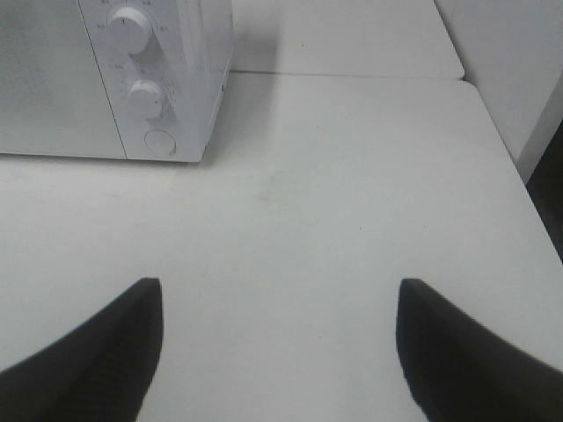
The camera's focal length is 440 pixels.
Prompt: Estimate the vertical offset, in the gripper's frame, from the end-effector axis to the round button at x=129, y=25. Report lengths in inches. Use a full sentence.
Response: The vertical component of the round button at x=129, y=25's offset from the gripper axis, in the wrist image, is 2.8 inches up.

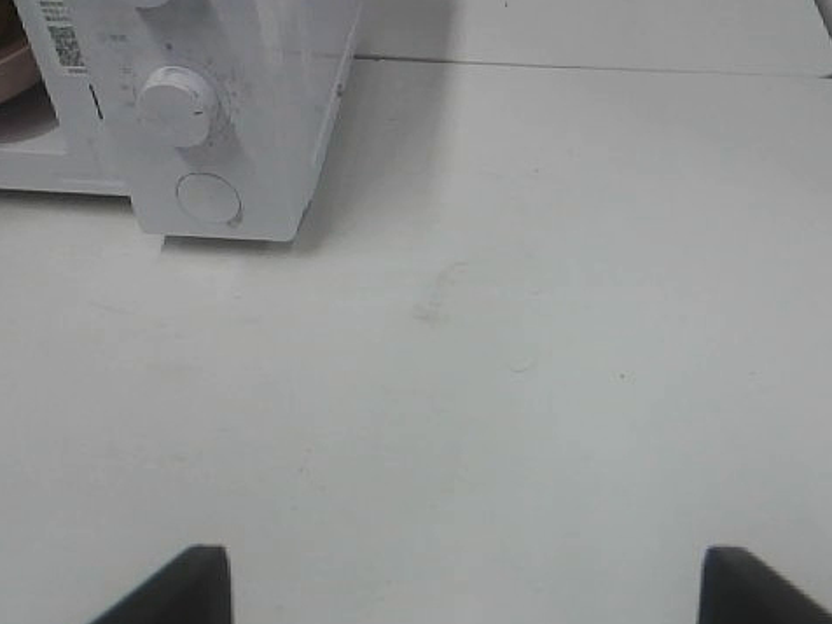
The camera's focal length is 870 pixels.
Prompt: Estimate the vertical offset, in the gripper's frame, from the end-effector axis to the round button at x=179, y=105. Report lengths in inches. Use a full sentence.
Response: The vertical component of the round button at x=179, y=105's offset from the gripper axis, in the wrist image, is 1.7 inches up.

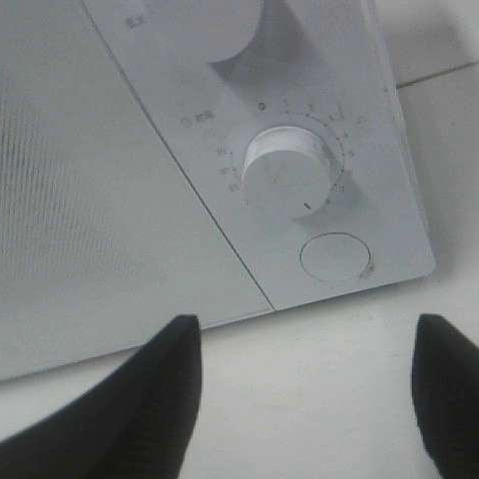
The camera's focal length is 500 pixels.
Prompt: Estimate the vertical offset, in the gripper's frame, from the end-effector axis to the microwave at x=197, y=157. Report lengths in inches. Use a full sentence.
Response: The vertical component of the microwave at x=197, y=157's offset from the gripper axis, in the wrist image, is 0.8 inches up.

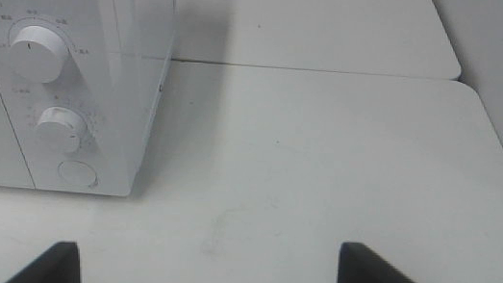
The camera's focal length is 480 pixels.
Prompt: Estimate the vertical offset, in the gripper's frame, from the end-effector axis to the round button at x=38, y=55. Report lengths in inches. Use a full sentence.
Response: The vertical component of the round button at x=38, y=55's offset from the gripper axis, in the wrist image, is 0.6 inches up.

